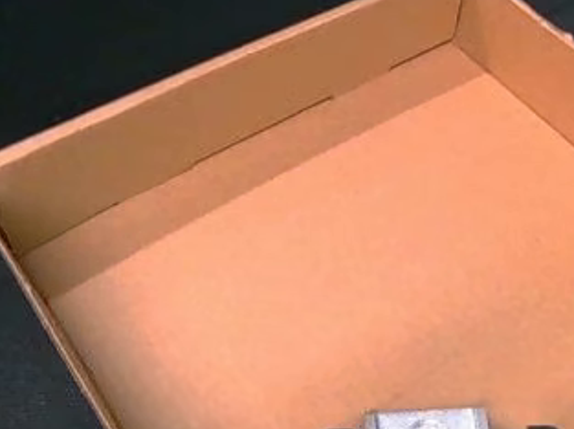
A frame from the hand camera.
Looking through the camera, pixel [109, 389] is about 0.222 m away.
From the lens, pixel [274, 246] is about 0.251 m away.
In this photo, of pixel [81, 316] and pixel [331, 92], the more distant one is pixel [331, 92].
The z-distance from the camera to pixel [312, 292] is 0.240 m.
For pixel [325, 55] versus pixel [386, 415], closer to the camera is pixel [386, 415].
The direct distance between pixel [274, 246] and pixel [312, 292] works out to 0.022 m.
